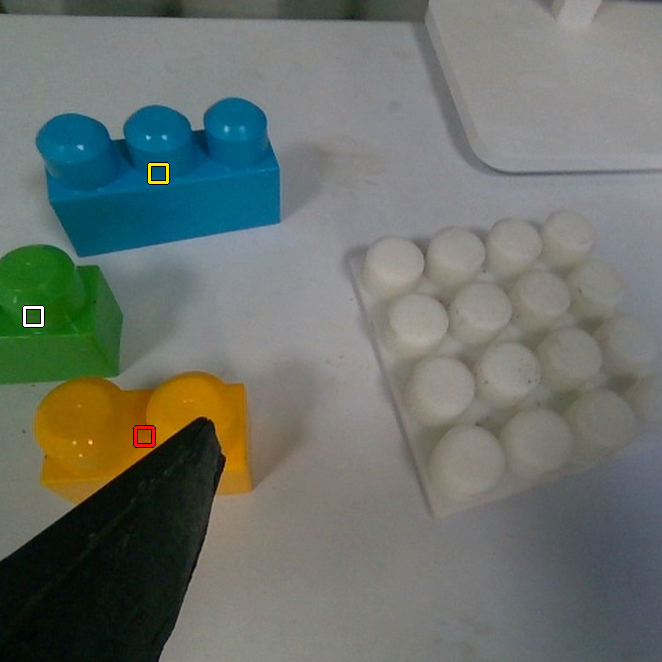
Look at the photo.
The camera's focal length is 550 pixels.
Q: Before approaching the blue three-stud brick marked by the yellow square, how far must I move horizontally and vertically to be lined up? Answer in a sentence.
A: Lining up the fingers on the blue three-stud brick marked by the yellow square means moving them 10.8cm left and 1.1cm up.
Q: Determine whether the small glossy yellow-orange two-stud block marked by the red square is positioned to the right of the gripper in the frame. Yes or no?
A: No.
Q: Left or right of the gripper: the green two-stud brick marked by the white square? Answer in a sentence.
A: For alignment with the green two-stud brick marked by the white square, the direction of travel is left.
